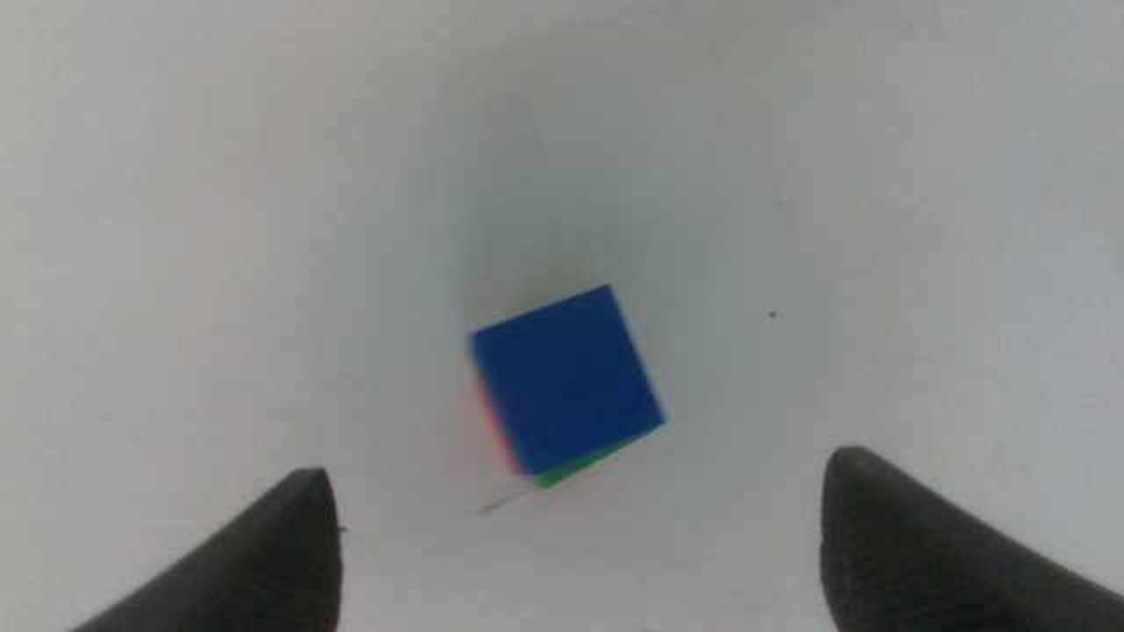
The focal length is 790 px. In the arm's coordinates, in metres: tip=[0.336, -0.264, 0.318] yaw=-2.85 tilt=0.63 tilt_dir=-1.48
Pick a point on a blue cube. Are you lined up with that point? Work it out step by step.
Blue cube: pixel (566, 380)
Going straight down, the gripper lands at: (505, 510)
Gap right in the picture: about 0.013 m
Gap up in the picture: about 0.039 m
Picture right, in the arm's axes = (cos(yaw), sin(yaw)) = (cos(-2.85), sin(-2.85)) = (-0.958, -0.287)
Picture up, in the arm's axes = (-sin(yaw), cos(yaw)) = (0.287, -0.958)
Move = gap right * picture right + gap up * picture up = 0.013 * (-0.958, -0.287) + 0.039 * (0.287, -0.958) = (-0.001, -0.041) m
Target = tip + move = (0.336, -0.264) + (-0.001, -0.041) = (0.335, -0.305) m
Length of the move = sqrt((-0.001)^2 + (-0.041)^2) = 0.041 m
Lined up (within 0.02 m)? 0.041 >= 0.02, so no
